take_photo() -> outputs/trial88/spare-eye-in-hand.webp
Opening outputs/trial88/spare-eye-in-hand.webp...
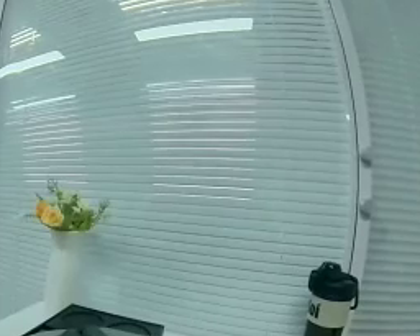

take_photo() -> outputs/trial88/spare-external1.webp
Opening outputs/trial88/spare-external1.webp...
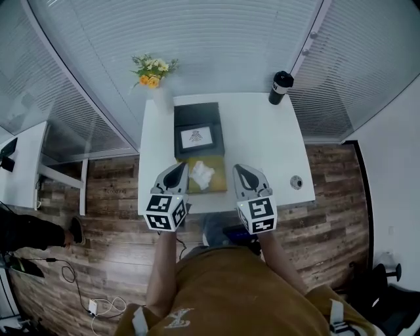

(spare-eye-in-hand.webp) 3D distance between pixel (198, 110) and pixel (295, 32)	32.9 cm
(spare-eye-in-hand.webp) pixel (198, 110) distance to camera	62.0 cm
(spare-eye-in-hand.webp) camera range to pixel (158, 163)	60.1 cm
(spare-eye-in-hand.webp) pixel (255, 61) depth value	63.7 cm
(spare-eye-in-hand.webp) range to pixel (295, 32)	64.8 cm
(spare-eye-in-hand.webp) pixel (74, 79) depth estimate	64.0 cm
